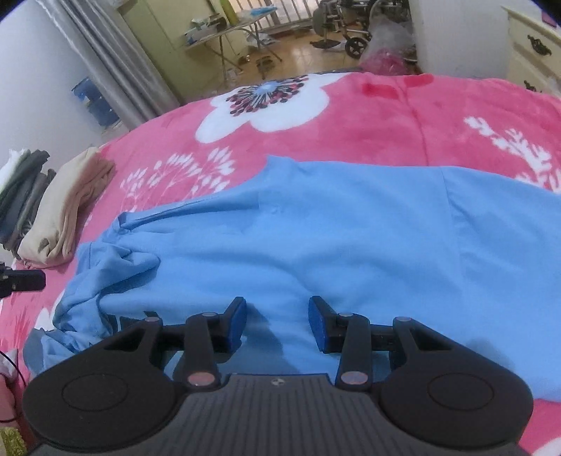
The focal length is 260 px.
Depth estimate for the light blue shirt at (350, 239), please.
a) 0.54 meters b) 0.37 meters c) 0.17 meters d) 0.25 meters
c)

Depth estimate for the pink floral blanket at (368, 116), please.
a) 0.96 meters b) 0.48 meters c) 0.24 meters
c)

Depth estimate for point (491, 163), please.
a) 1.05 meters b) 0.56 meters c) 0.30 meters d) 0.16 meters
d)

